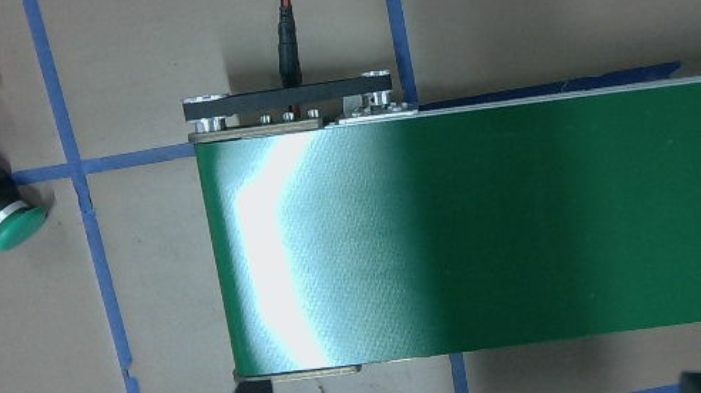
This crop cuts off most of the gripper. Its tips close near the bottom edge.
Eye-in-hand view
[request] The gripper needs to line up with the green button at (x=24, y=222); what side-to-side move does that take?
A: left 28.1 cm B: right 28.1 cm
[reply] A
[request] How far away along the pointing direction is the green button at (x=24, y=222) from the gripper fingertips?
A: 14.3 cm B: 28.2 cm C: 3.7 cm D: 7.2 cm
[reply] B
